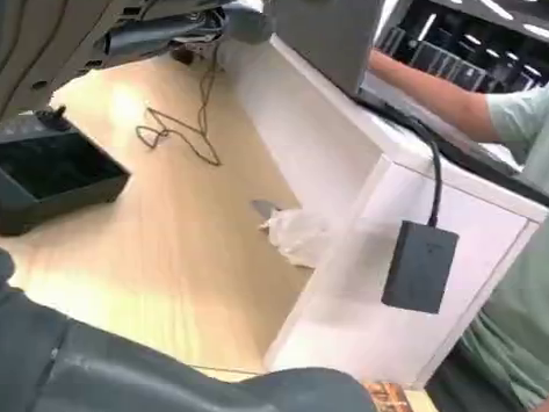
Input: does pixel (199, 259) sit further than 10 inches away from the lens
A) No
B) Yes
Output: B) Yes
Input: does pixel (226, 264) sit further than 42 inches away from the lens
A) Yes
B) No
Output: B) No
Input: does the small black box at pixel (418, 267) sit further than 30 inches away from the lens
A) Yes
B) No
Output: B) No
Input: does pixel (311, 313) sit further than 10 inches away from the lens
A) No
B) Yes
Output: B) Yes
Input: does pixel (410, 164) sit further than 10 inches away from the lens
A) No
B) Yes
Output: B) Yes
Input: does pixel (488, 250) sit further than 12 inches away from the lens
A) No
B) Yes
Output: B) Yes
